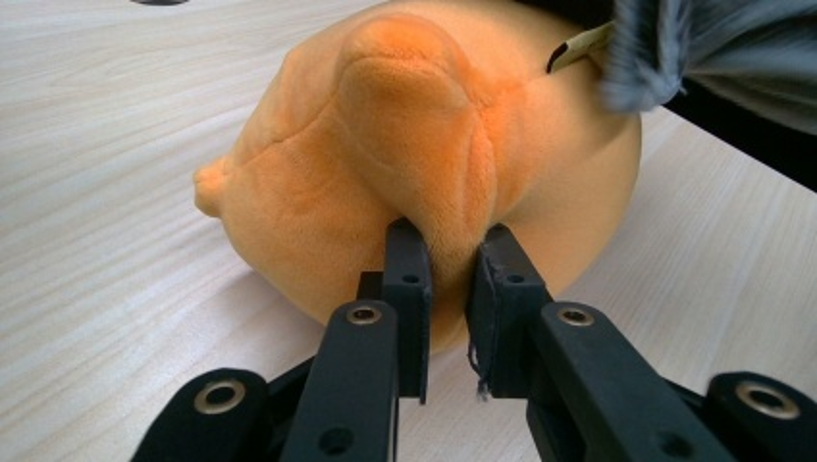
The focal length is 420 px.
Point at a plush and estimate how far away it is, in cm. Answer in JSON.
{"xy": [415, 164], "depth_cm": 8.9}
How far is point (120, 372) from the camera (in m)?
0.14
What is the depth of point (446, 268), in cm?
9.6
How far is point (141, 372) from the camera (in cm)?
14.0
